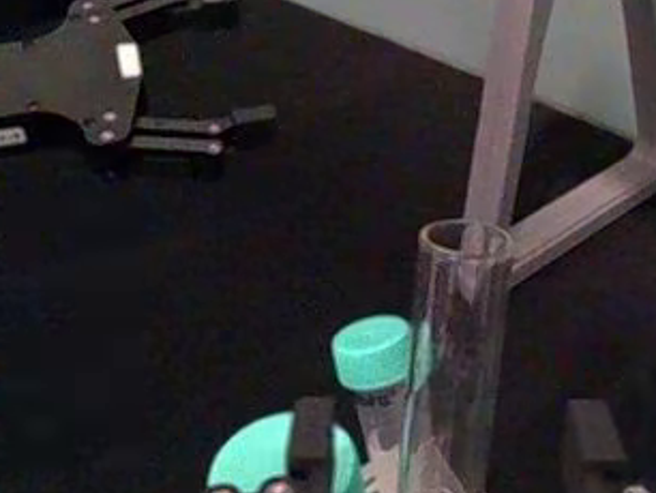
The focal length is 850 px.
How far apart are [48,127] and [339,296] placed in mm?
161

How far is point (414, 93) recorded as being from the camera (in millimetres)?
603

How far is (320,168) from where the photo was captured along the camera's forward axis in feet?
1.765

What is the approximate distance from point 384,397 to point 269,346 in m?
0.193

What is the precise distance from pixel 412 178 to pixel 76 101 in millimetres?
222

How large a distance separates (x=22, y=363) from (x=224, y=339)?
9.8 cm

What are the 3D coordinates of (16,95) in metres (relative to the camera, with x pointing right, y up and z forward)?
(-0.127, 0.063, 0.354)

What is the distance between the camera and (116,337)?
43.3cm

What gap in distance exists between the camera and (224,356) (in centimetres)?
41.1

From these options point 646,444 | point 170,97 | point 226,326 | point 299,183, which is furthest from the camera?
point 170,97

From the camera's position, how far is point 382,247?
0.461 meters

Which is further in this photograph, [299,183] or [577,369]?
[299,183]

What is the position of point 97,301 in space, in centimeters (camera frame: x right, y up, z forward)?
(-11.9, -2.7, 45.9)

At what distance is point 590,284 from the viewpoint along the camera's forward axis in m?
0.415

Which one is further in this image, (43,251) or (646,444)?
(43,251)

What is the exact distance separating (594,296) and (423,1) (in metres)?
0.316

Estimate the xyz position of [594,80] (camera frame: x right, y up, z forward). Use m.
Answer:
(0.173, 0.107, 0.526)

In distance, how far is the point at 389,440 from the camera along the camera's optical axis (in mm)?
229

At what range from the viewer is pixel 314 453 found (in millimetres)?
147

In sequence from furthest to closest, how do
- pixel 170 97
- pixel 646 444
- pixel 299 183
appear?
pixel 170 97, pixel 299 183, pixel 646 444

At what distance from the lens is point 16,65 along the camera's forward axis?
36.2 cm

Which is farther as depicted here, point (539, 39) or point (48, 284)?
point (48, 284)

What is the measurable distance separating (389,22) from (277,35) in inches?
4.01
